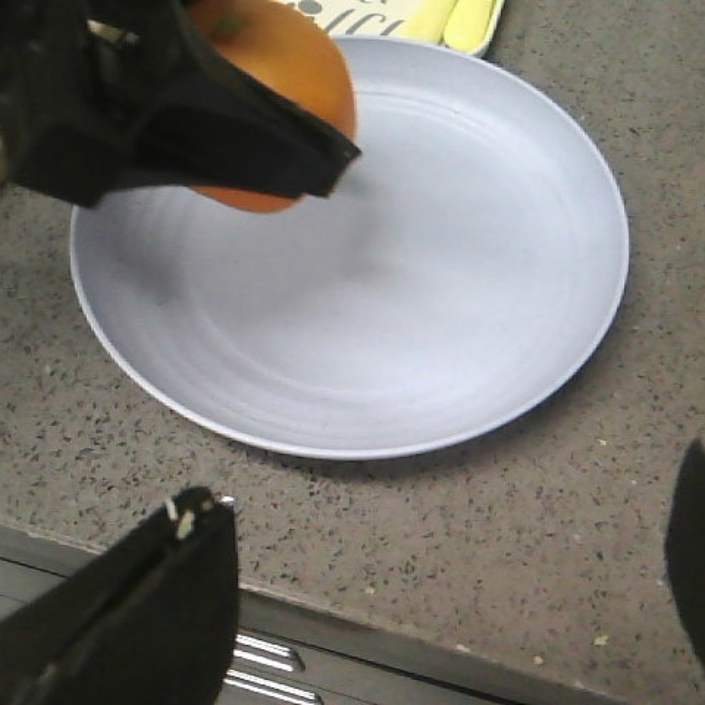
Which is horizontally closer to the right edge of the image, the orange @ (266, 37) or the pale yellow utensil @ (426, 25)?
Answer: the pale yellow utensil
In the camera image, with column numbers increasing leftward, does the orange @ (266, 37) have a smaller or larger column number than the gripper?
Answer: larger
